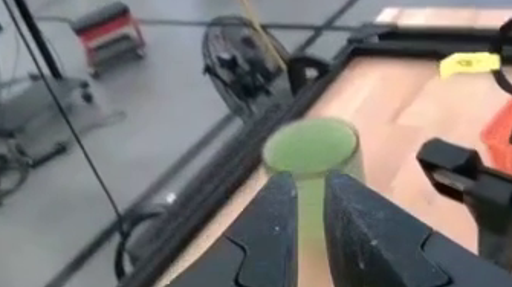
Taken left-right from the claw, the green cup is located 3.5cm to the right.
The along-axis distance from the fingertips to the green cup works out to 30.2cm.
